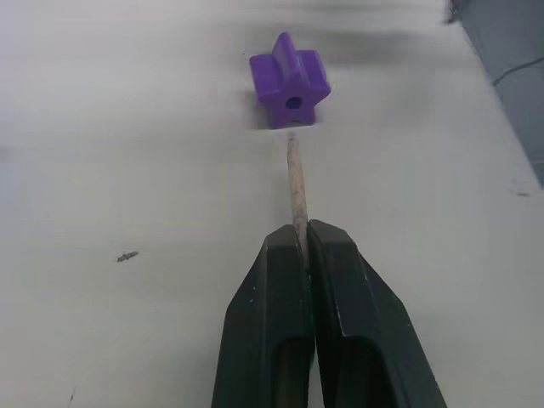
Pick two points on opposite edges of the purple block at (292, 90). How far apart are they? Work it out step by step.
Physical size ≈ 4.0 cm
Endpoints: (276, 41), (304, 123)
Size in pixels = √((304 − 276)² + (123 − 41)²) = 87 px
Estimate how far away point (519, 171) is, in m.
0.143
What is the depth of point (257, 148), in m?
0.150
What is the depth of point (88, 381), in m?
0.100
